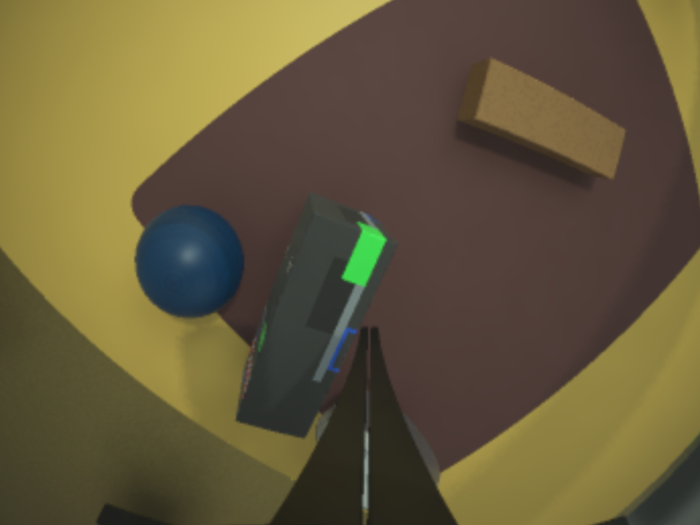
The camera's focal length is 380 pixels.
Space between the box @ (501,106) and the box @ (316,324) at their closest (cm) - 7 cm
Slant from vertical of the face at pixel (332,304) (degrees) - 90 degrees
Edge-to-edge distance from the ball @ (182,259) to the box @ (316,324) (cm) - 2 cm
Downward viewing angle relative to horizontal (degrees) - 69 degrees
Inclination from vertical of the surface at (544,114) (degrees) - 90 degrees
